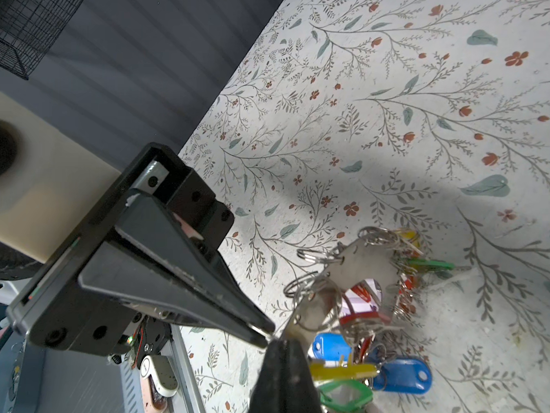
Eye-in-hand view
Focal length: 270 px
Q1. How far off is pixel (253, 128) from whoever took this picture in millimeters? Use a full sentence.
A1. The camera is separated from pixel (253, 128) by 483 mm.

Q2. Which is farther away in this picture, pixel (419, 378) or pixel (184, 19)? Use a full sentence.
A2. Of pixel (419, 378) and pixel (184, 19), the one farther from the camera is pixel (184, 19).

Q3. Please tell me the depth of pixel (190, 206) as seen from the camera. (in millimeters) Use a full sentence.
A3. The range from the camera to pixel (190, 206) is 169 mm.

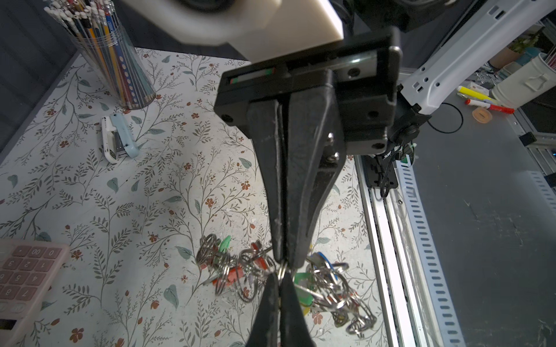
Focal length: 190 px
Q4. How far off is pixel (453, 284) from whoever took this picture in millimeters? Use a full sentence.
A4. The camera is separated from pixel (453, 284) by 366 mm.

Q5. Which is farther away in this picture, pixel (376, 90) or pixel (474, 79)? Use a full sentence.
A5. Of pixel (376, 90) and pixel (474, 79), the one farther from the camera is pixel (474, 79).

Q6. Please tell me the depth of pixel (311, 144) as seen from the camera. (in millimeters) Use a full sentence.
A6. The range from the camera to pixel (311, 144) is 95 mm.

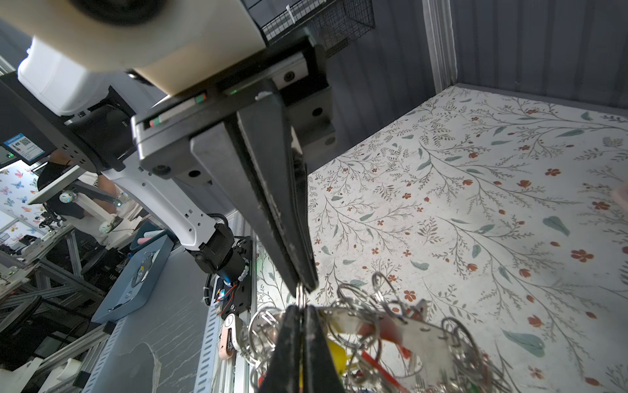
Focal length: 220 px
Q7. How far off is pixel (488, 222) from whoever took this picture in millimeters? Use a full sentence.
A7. The camera is separated from pixel (488, 222) by 342 mm.

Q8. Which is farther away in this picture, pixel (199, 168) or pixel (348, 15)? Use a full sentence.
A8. Of pixel (199, 168) and pixel (348, 15), the one farther from the camera is pixel (348, 15).

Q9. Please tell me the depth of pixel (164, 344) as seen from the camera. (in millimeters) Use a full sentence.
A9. The range from the camera to pixel (164, 344) is 507 mm.

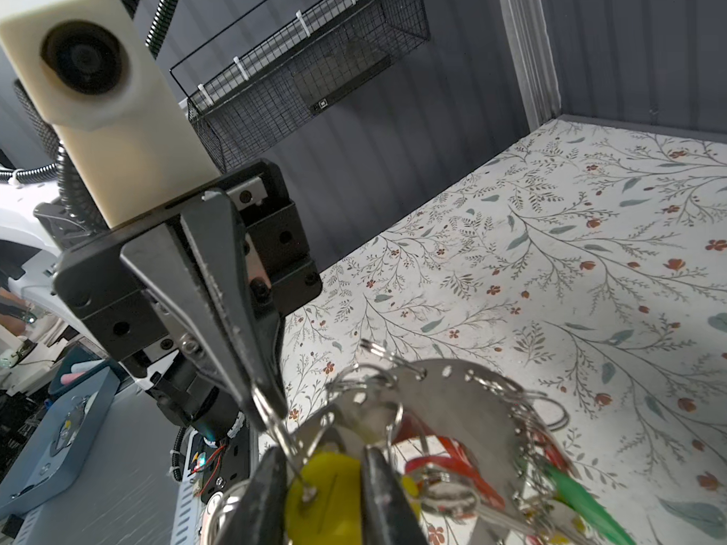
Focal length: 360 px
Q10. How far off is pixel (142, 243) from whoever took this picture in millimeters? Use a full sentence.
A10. The camera is separated from pixel (142, 243) by 123 mm.

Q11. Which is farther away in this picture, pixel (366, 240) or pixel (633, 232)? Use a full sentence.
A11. Of pixel (366, 240) and pixel (633, 232), the one farther from the camera is pixel (366, 240).

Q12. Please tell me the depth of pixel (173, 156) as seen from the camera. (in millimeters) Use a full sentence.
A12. The range from the camera to pixel (173, 156) is 139 mm.

